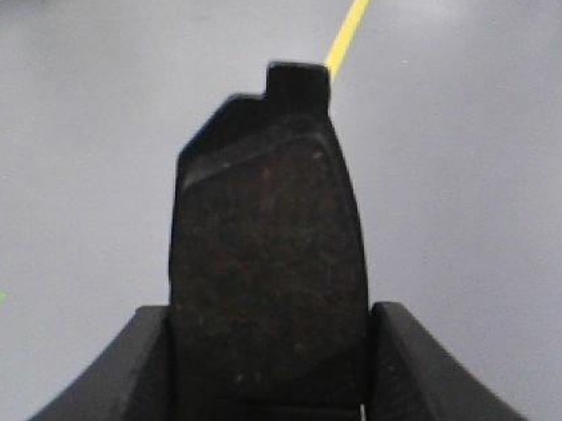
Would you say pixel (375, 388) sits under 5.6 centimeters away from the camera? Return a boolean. False
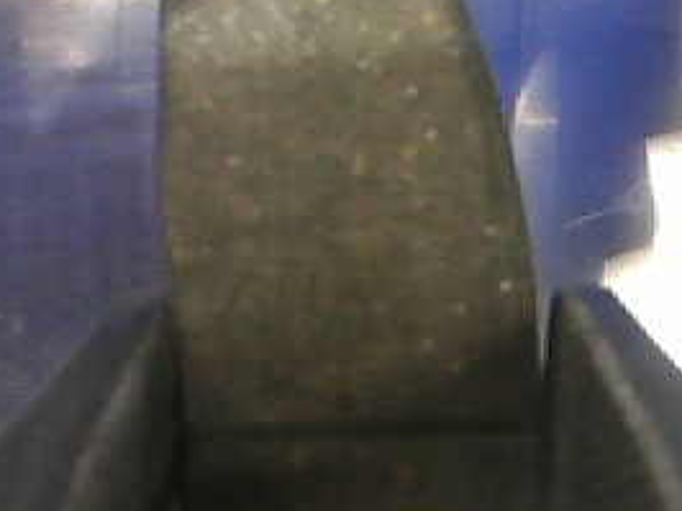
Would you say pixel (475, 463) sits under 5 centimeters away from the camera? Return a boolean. False
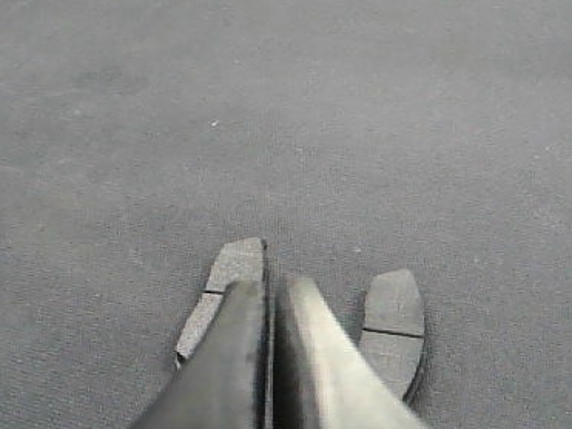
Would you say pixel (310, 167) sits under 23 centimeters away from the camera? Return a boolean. False
